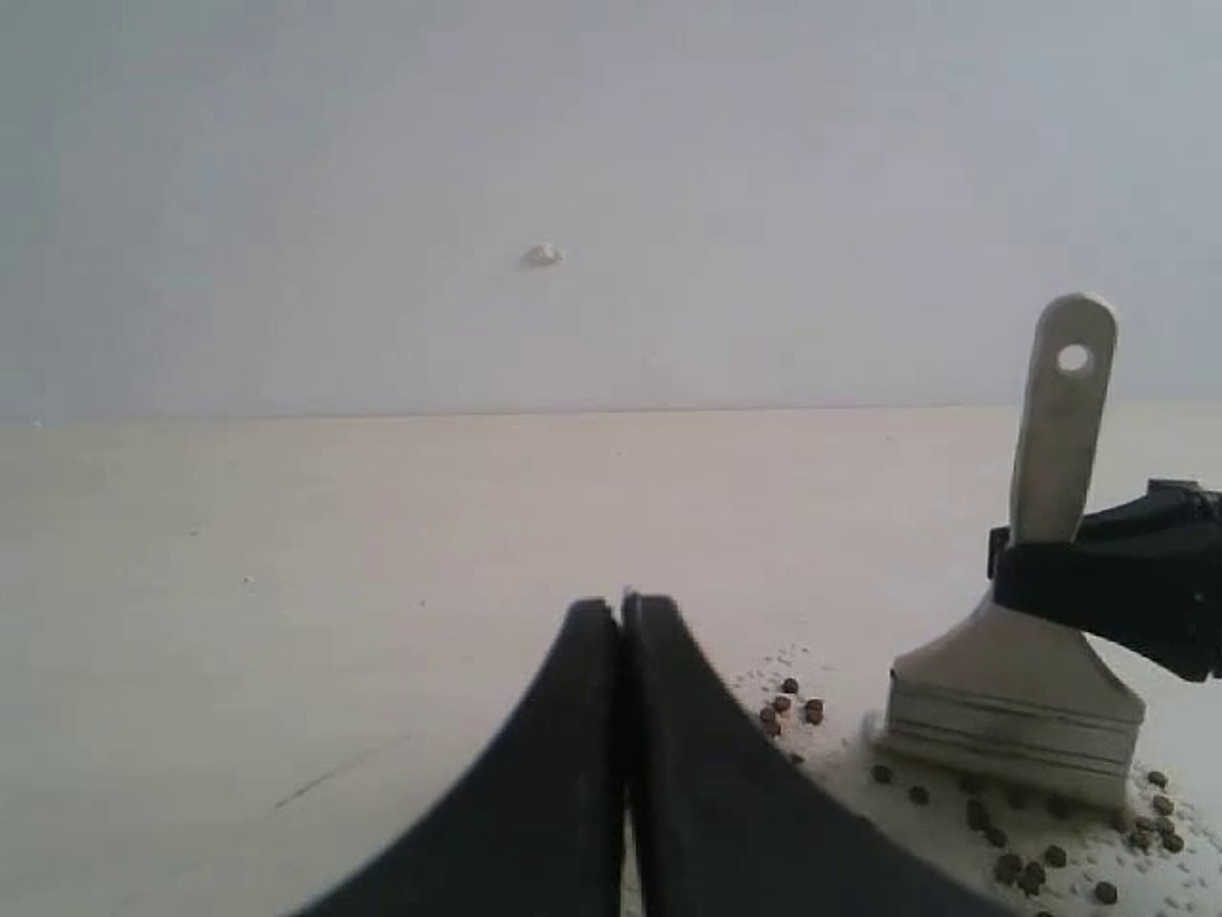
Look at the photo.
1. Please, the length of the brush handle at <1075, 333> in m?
0.085 m.
